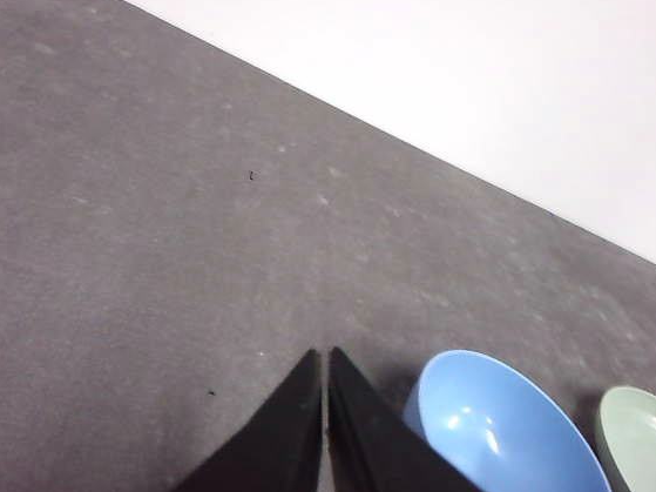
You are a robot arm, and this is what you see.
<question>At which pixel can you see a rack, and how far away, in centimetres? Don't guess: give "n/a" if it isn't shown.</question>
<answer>n/a</answer>
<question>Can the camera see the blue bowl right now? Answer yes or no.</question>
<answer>yes</answer>
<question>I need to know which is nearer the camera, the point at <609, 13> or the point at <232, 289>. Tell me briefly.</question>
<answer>The point at <232, 289>.</answer>
